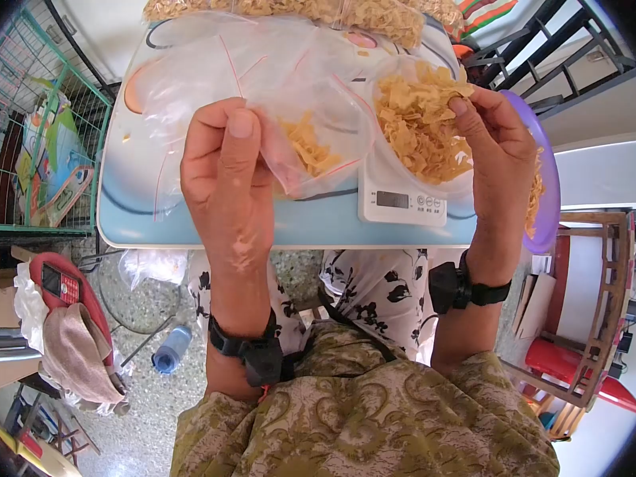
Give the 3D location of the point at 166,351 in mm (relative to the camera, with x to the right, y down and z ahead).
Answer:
(-406, 306, 518)

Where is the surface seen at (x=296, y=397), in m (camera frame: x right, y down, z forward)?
(-0.020, 0.161, 0.210)

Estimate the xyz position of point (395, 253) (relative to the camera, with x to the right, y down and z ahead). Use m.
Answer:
(0.125, 0.023, 0.383)

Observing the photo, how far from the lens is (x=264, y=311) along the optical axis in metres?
0.227

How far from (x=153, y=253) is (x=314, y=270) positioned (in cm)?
51.2

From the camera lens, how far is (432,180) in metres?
0.250

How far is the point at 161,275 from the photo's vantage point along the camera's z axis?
58.9cm

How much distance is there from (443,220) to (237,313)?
288mm

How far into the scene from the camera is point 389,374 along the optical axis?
244mm

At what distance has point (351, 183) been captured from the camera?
0.943 feet

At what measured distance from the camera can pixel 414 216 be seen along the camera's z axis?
300mm

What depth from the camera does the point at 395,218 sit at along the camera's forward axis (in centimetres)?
29.3

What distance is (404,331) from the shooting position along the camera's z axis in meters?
0.401

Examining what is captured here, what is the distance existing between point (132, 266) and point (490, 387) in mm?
738

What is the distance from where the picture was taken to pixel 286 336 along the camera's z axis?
324mm
